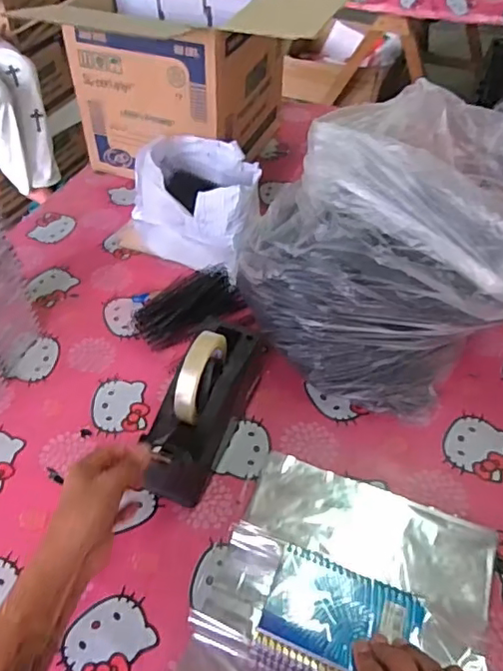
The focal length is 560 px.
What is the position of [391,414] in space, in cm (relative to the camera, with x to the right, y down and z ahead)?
(17.2, 9.7, 71.4)

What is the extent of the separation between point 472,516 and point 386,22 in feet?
6.279

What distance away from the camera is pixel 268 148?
3.756ft

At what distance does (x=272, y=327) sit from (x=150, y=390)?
0.182 meters

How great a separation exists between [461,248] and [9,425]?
0.570 meters

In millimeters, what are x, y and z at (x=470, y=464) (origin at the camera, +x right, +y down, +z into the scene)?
(253, 150, 681)

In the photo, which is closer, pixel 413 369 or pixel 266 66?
pixel 413 369

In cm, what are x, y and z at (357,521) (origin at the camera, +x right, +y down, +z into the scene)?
(11.5, 20.3, 63.2)

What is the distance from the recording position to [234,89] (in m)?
0.929

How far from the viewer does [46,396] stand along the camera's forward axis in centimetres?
72.6

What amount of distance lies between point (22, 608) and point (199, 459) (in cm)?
24.5

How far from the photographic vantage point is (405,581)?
591 millimetres

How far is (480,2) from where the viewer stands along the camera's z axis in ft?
6.147

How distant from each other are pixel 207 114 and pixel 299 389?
474 mm

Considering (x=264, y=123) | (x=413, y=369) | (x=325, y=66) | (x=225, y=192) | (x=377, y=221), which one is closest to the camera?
(x=377, y=221)

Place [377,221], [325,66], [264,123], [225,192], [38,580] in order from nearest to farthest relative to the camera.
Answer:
[38,580], [377,221], [225,192], [264,123], [325,66]

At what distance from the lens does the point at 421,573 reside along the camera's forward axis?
23.55 inches

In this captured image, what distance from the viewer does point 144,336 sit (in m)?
0.778

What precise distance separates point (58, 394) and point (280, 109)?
80.0 cm

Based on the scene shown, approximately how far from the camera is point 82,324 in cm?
82.0

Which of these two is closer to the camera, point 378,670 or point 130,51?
point 378,670

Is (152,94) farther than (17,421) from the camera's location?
Yes

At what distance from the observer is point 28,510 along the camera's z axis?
2.048 feet
